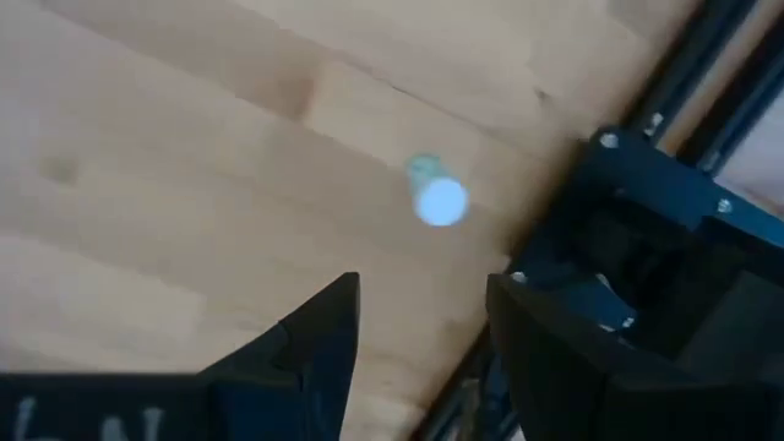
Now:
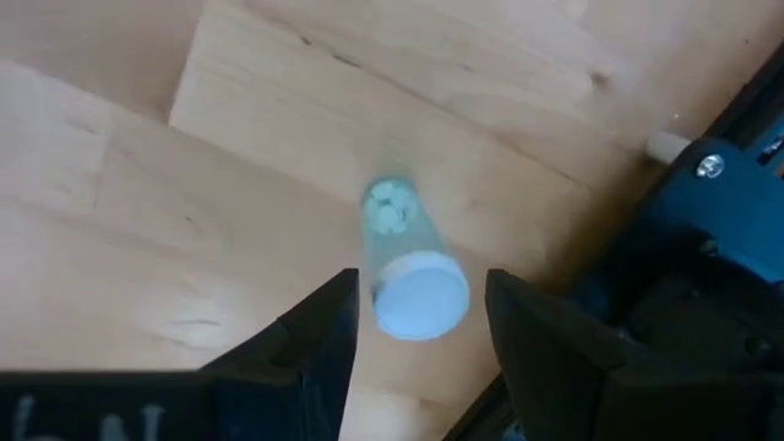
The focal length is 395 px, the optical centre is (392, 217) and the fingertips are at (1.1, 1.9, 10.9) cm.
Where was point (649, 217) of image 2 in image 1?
[578, 174]
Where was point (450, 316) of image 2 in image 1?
[458, 207]
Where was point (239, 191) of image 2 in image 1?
[337, 164]
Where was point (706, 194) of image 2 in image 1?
[610, 158]
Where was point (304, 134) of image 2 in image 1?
[376, 129]
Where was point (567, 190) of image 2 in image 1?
[529, 162]
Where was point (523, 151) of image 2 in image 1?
[501, 139]
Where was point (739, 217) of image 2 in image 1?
[634, 173]
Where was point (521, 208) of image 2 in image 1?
[502, 174]
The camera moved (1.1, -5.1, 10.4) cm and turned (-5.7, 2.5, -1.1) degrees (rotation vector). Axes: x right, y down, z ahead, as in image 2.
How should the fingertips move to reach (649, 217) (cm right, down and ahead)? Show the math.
In image 1: (578, 174)
Lens distortion: small
Corrected for the turn = (578, 174) rotated by (5.7, -2.5, 1.1) degrees = (561, 138)
Disparity in x = 561 - 649 = -88 px
Pixels from centre = 561 - 392 = 169 px
Depth = (focal length * move right - pixels from centre * move ahead) / disparity = (395 * 1.1 - 169 * 10.4) / (-88) = (434.5 - 1757.6) / (-88) = -1323.1 / (-88) = 15.0 cm
Right of the camera = (x - centre x) * depth / focal length = (649 - 392) * 15.0 / 395 = 9.8 cm
Down from the camera = (y - centre y) * depth / focal length = (217 - 217) * 15.0 / 395 = 0.0 cm
Offset = (right, down, depth) - fingertips = (9.8, 0.0, 15.0) - (1.1, 1.9, 10.9) = (8.7, -1.9, 4.1) cm
Would the fingertips close on that exact spot? no
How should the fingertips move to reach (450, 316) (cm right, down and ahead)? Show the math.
In image 1: (458, 207)
Lens distortion: small
Corrected for the turn = (458, 207) rotated by (5.7, -2.5, 1.1) degrees = (441, 169)
Disparity in y = 169 - 316 = -147 px
Pixels from centre = 169 - 217 = -48 px
Depth = (focal length * move down - pixels from centre * move ahead) / disparity = (395 * (-5.1) - (-48) * 10.4) / (-147) = (-2014.5 - (-499.2)) / (-147) = -1515.3 / (-147) = 10.3 cm
Right of the camera = (x - centre x) * depth / focal length = (450 - 392) * 10.3 / 395 = 1.5 cm
Down from the camera = (y - centre y) * depth / focal length = (316 - 217) * 10.3 / 395 = 2.6 cm
Offset = (right, down, depth) - fingertips = (1.5, 2.6, 10.3) - (1.1, 1.9, 10.9) = (0.4, 0.7, -0.6) cm
Would the fingertips close on that exact spot? yes
